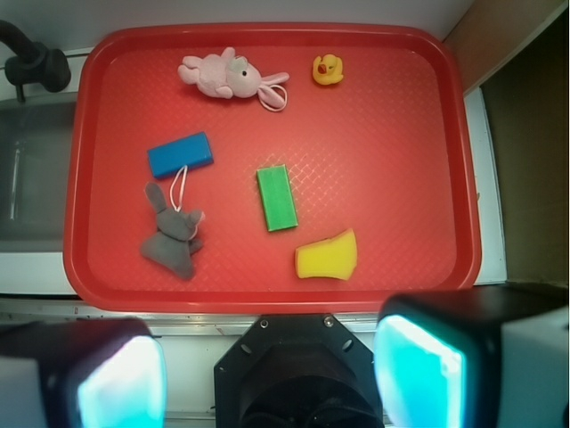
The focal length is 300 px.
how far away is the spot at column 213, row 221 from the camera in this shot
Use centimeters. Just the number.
29.6

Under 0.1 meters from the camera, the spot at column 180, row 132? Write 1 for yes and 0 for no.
0

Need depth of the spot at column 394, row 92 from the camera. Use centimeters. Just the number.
31.7

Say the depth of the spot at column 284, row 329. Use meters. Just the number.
0.269

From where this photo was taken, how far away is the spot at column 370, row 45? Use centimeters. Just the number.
32.1

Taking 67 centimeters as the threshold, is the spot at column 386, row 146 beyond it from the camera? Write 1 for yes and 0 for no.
0

